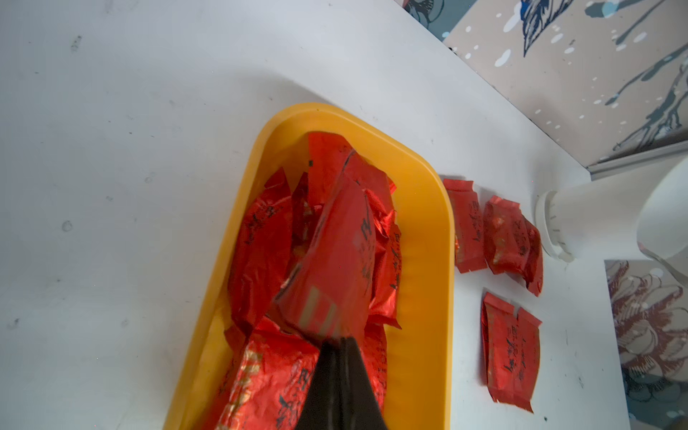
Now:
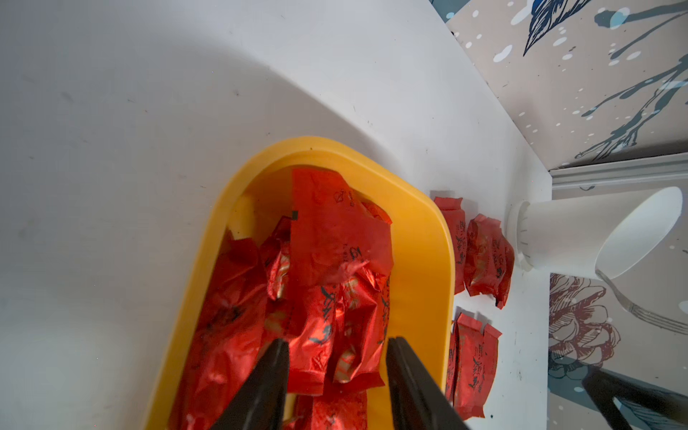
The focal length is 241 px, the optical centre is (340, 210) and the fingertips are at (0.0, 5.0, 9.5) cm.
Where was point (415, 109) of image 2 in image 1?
[417, 108]
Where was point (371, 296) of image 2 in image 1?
[380, 243]
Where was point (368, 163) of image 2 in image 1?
[362, 124]
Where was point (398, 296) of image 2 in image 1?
[408, 253]
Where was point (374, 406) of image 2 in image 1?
[394, 350]
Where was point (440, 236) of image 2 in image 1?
[436, 192]
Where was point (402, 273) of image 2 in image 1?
[410, 233]
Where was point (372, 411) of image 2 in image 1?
[391, 354]
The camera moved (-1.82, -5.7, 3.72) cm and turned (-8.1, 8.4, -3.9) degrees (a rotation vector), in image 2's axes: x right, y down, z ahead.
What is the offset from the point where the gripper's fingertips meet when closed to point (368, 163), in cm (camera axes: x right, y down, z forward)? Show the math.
Match in image 1: (362, 124)
Lens distortion: small
With the camera's turn undone = (362, 124) rotated by (8.1, -8.4, 3.9) degrees = (334, 84)
Parallax in y = 84 - 163 = -79 px
Pixels from centre = 84 - 210 = -126 px
Depth = (focal length * move down - pixels from centre * move ahead) / parallax = (241 * (-5.7) - (-126) * 3.72) / (-79) = (-1373.7 - (-468.72)) / (-79) = -904.98 / (-79) = 11.5 cm
Right of the camera = (x - centre x) * depth / focal length = (368 - 340) * 11.5 / 241 = 1.3 cm
Down from the camera = (y - centre y) * depth / focal length = (163 - 210) * 11.5 / 241 = -2.2 cm
From the fingertips = (right, down, depth) - fingertips = (1.3, -2.2, 11.5) - (0.0, 5.0, 9.5) = (1.3, -7.2, 2.0) cm
Between the fingers? no
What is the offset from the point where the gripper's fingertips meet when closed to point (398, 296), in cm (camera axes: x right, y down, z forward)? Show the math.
Match in image 1: (408, 253)
Lens distortion: small
With the camera's turn undone = (408, 253) rotated by (8.1, -8.4, 3.9) degrees = (369, 221)
Parallax in y = 221 - 296 = -75 px
Pixels from centre = 221 - 210 = 11 px
Depth = (focal length * move down - pixels from centre * move ahead) / parallax = (241 * (-5.7) - 11 * 3.72) / (-75) = (-1373.7 - 40.92) / (-75) = -1414.62 / (-75) = 18.9 cm
Right of the camera: about 4.5 cm
Down from the camera: about 6.3 cm
From the fingertips = (right, down, depth) - fingertips = (4.5, 6.3, 18.9) - (0.0, 5.0, 9.5) = (4.5, 1.3, 9.4) cm
Between the fingers? no
